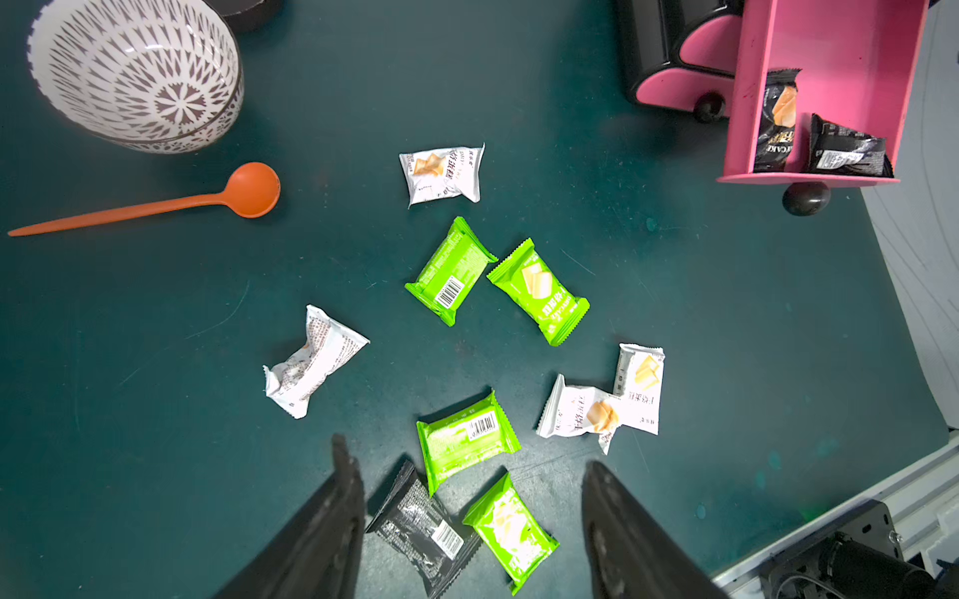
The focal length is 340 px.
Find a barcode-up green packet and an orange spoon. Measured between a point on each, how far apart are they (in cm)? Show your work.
Barcode-up green packet: pixel (474, 435), depth ≈ 27.7 cm
Orange spoon: pixel (251, 194), depth ≈ 26.4 cm
Difference in the image plane ≈ 25.3 cm
Depth difference = 27.7 − 26.4 = 1.3 cm
Total distance = √(difference in the image plane² + depth difference²) = √(25.3² + 1.3²) = 25.3 cm
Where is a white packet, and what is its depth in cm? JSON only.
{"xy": [334, 342], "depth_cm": 25.1}
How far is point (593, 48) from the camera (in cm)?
39.0
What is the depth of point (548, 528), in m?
0.298
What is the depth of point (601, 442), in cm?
30.1
